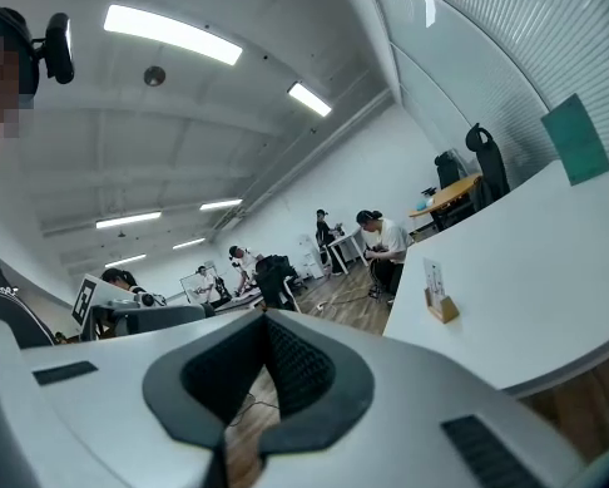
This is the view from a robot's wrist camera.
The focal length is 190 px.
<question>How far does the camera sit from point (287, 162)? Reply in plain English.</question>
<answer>Around 5.08 m.</answer>
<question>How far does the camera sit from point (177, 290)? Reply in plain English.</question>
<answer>Around 5.49 m.</answer>
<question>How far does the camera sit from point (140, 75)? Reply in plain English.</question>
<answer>Around 1.30 m.</answer>
